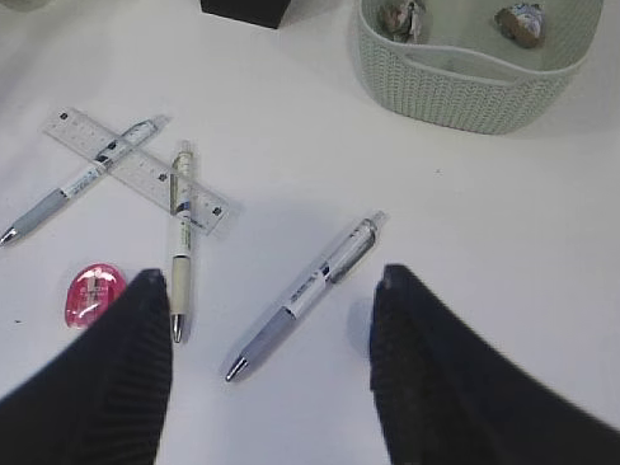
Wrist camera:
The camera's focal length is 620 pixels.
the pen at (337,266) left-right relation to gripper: Right.
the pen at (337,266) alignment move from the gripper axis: Right 5.0 centimetres, down 16.3 centimetres.
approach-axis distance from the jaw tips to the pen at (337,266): 24.0 centimetres.
